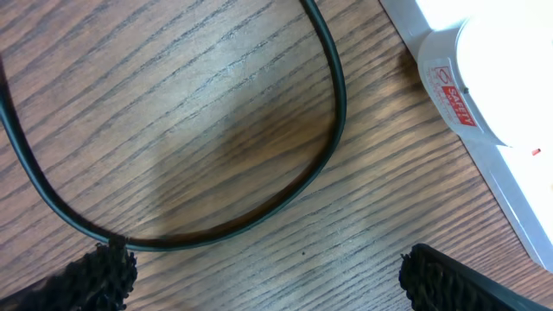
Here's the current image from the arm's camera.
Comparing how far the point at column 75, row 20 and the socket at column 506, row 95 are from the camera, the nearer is the socket at column 506, row 95.
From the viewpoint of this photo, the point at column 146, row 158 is 13.7 cm away.
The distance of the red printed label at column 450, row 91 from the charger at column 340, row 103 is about 4.8 cm.
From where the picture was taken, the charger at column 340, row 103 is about 13.4 cm away.
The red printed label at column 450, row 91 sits 9.6 cm from the camera.
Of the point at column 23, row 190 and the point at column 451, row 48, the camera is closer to the point at column 451, row 48.
